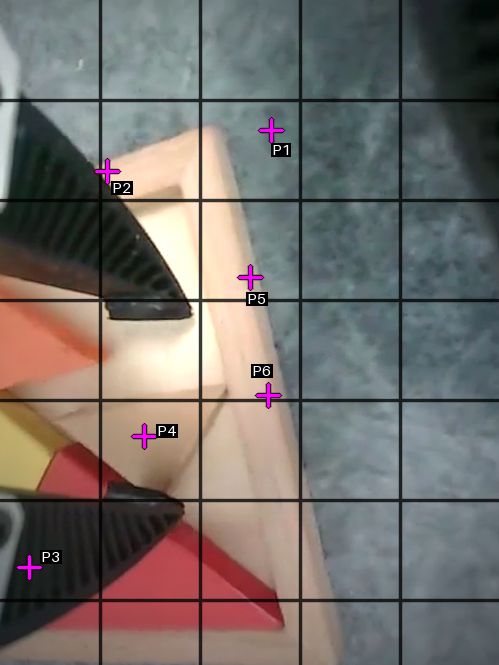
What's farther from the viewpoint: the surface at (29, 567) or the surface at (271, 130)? The surface at (271, 130).
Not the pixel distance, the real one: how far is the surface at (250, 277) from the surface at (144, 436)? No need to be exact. Roughly 49 mm.
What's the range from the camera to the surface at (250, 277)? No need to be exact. Roughly 114 mm.
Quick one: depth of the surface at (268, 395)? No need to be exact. Roughly 115 mm.
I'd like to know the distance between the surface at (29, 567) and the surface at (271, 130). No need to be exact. Roughly 90 mm.
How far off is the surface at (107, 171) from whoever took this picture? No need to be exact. Roughly 118 mm.
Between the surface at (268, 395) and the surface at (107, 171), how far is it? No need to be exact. Roughly 61 mm.
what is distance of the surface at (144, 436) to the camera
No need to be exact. Roughly 131 mm.
